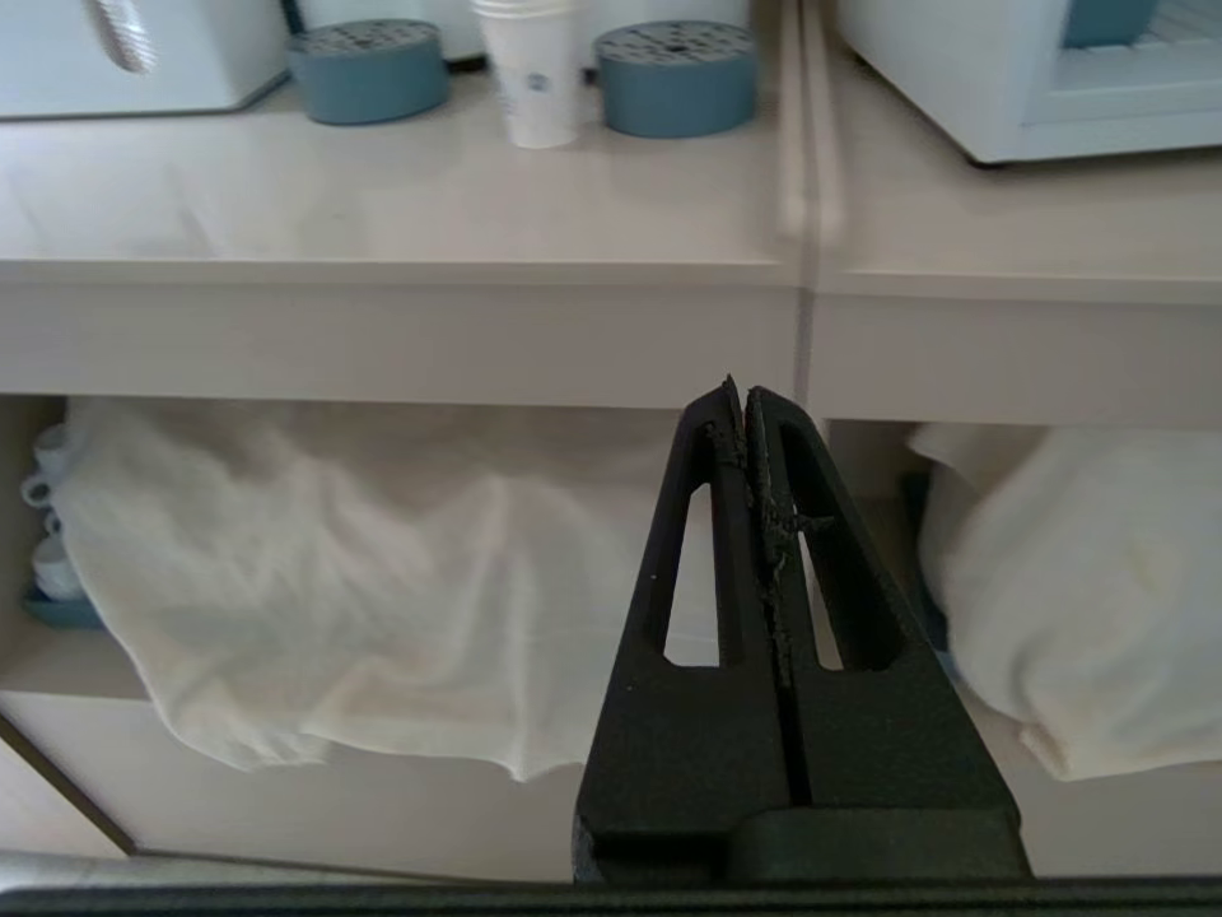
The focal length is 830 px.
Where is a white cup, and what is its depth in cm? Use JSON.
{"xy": [56, 577], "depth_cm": 86.8}
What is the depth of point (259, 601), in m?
0.813
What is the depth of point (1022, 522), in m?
0.665
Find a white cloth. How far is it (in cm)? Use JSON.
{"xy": [357, 562], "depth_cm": 77.6}
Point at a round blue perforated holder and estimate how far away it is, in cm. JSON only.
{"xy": [679, 68], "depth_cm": 55.5}
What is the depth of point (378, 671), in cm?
81.1
